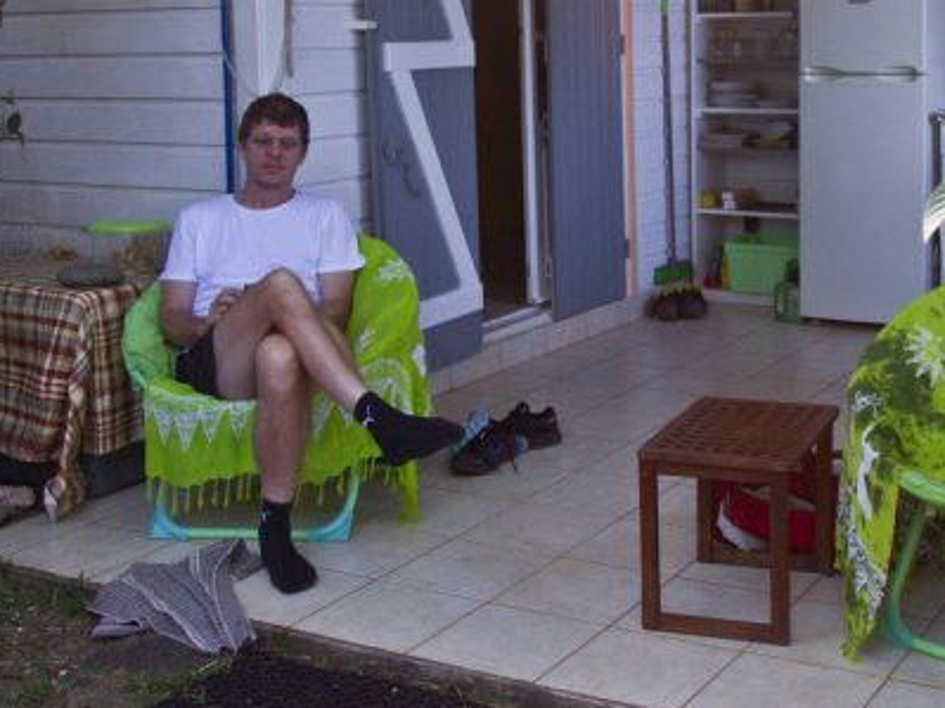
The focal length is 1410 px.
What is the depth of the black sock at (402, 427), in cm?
342.8
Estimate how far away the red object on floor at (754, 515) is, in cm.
348.4
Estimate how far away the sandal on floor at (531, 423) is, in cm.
455.3
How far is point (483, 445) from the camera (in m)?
4.305
